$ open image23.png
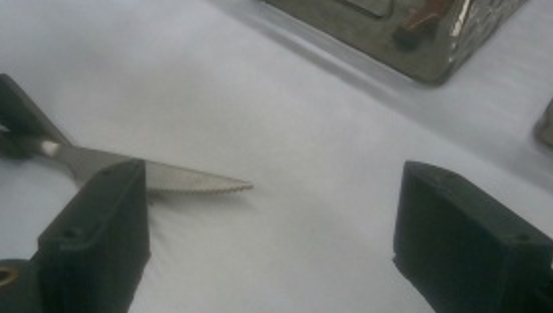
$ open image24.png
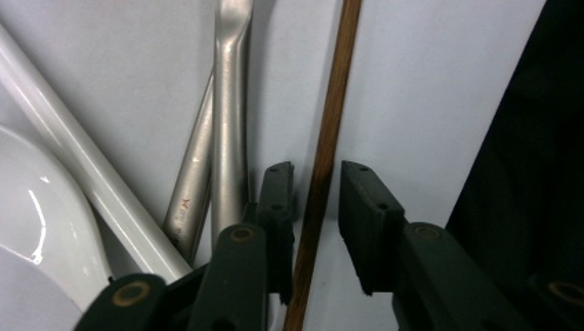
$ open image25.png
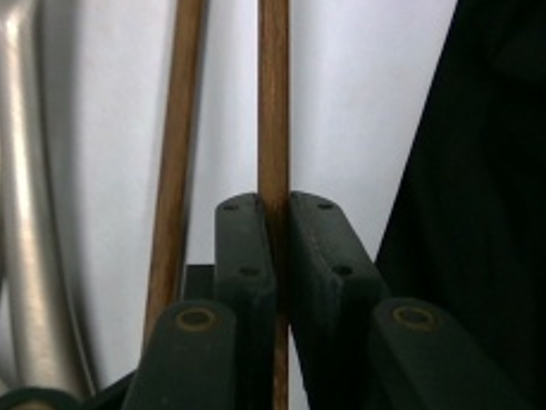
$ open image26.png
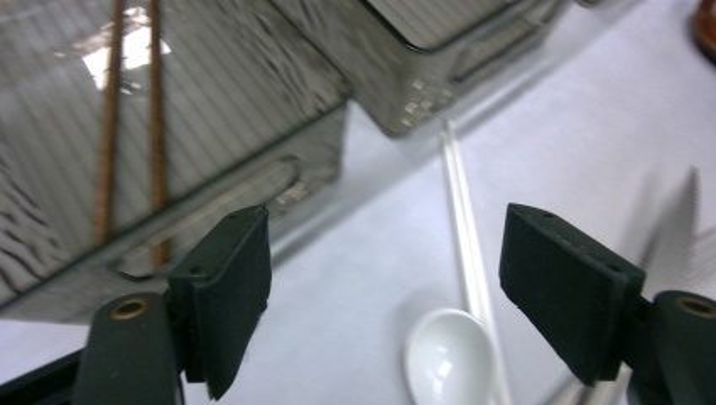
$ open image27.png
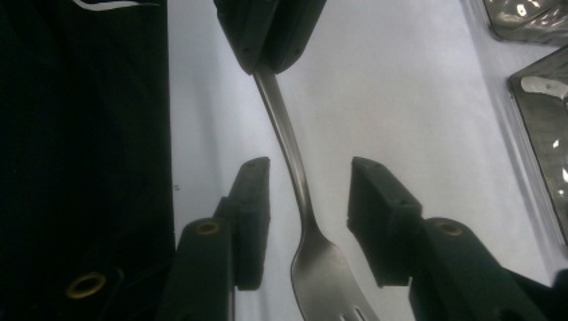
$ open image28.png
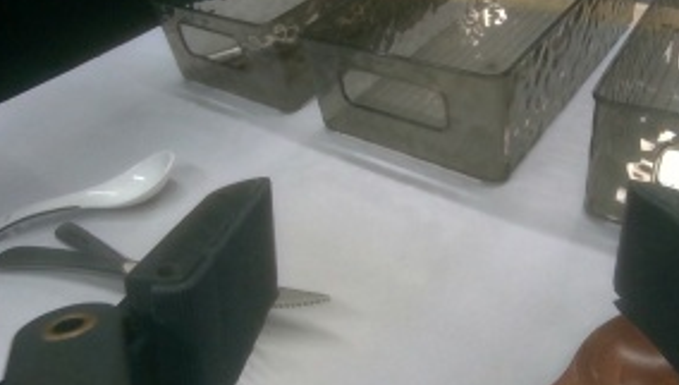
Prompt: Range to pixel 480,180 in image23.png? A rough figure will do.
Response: It's 216 mm away.

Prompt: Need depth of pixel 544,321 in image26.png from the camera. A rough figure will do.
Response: Roughly 85 mm.

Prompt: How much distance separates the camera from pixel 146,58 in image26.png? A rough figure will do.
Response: I'd estimate 239 mm.

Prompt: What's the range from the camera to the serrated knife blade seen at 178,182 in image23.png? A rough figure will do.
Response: Looks like 228 mm.

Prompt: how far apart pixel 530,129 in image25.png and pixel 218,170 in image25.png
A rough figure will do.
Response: About 117 mm, straight-line.

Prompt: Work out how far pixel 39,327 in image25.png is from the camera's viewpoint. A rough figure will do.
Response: I'd estimate 118 mm.

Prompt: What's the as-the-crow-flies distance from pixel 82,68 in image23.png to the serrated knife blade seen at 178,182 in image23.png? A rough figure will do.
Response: I get 124 mm.

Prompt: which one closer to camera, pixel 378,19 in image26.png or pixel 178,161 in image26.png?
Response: Pixel 378,19 in image26.png is nearer the lens.

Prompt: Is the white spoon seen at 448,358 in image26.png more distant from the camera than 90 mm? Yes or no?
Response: Yes.

